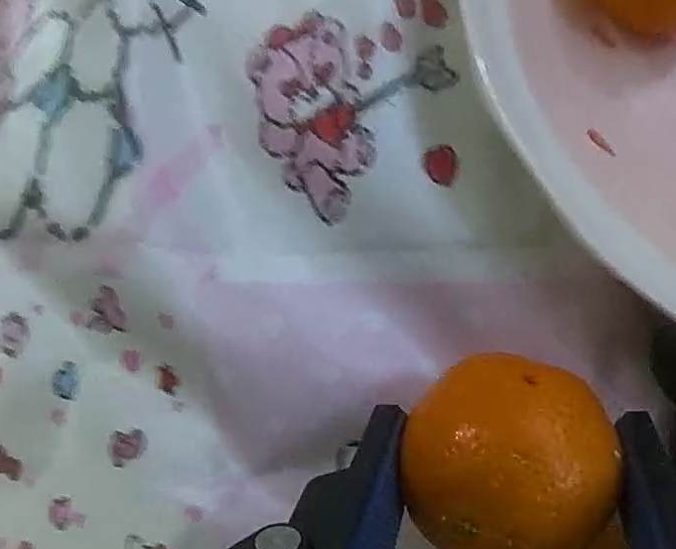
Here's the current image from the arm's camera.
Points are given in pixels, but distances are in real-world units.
Q1. Let me check the distance from pixel (600, 290) to pixel (257, 411).
A1. 3.3 in.

Q2. How far into the scene is pixel (81, 277), counting from the camera?
A2. 5.5 in.

Q3. Tell me the distance from the camera to pixel (161, 404).
A3. 5.5 in.

Q4. How far away does pixel (600, 290) sit from the point where this was shot?
A4. 5.3 in.

Q5. How far would I have to move to get from pixel (81, 277) to pixel (165, 46) in a straight line?
A5. 2.3 in.

Q6. Are the camera and pixel (257, 411) more than 2 in apart?
A6. Yes.

